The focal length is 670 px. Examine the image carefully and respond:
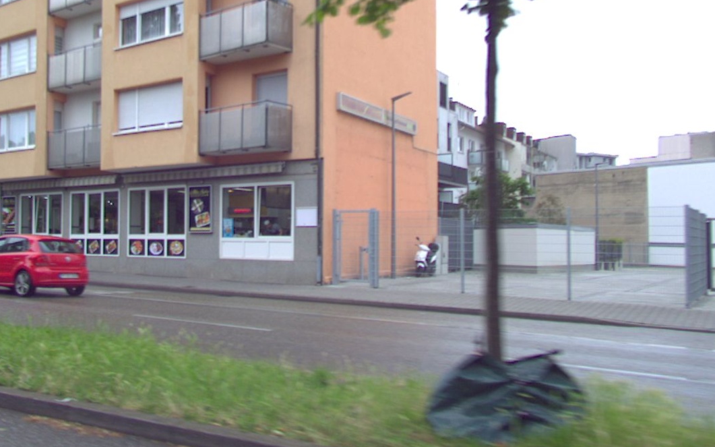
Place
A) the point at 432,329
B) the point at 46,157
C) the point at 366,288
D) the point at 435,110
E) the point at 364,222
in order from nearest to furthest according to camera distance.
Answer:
the point at 432,329, the point at 366,288, the point at 364,222, the point at 46,157, the point at 435,110

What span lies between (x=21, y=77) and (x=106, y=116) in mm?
5630

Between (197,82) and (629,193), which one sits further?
(629,193)

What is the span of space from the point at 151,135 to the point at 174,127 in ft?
2.92

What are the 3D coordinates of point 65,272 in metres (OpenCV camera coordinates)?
(-6.36, 1.04, 13.92)

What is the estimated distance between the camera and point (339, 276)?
2005 centimetres

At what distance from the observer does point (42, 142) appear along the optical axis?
23943 millimetres

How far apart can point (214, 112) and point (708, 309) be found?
14114 mm

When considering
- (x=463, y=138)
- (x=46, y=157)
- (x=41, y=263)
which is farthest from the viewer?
(x=463, y=138)

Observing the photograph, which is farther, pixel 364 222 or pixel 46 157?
pixel 46 157

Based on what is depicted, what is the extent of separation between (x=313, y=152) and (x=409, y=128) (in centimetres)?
627

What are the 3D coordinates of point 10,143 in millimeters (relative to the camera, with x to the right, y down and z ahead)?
(-14157, -3161, 25665)

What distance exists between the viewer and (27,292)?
47.2 ft

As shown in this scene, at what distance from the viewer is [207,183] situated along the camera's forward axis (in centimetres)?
2147

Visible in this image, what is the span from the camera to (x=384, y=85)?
23416 mm

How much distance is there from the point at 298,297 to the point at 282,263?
318cm

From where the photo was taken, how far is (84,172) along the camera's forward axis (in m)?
24.2

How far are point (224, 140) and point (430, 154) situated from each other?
31.9 ft

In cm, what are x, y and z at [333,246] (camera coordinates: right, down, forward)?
(-70, 65, 1958)

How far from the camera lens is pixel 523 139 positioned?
84.2m

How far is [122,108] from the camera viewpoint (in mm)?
22296

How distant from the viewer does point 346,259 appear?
67.8ft

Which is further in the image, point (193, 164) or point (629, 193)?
point (629, 193)
